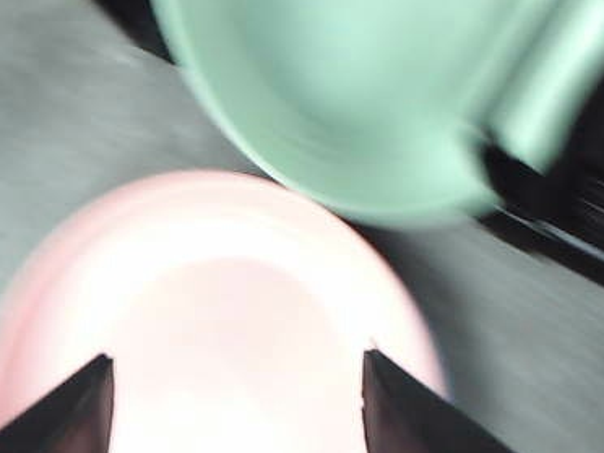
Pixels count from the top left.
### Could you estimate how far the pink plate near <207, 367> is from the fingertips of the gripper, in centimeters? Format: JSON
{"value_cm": 21.1}

